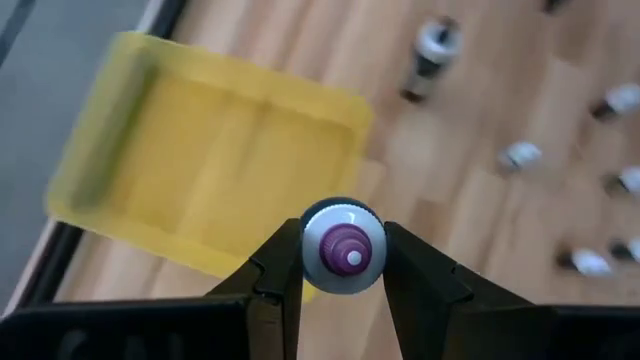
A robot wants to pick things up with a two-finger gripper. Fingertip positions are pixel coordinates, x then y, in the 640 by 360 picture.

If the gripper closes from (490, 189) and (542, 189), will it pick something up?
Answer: No

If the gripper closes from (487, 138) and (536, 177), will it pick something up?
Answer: Yes

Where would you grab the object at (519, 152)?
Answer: [[497, 140], [527, 176]]

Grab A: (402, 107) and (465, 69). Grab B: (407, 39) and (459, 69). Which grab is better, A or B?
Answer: B

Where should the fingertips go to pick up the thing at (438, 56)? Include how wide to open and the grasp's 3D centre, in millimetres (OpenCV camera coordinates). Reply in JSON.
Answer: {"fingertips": [[406, 26], [459, 87]], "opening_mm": 72, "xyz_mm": [96, -111, 282]}

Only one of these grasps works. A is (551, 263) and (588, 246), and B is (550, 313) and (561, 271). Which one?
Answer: A

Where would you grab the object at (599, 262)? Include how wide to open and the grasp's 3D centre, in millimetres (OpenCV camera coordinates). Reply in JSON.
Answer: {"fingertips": [[559, 287], [592, 239]], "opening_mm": 56, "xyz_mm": [236, 75, 298]}

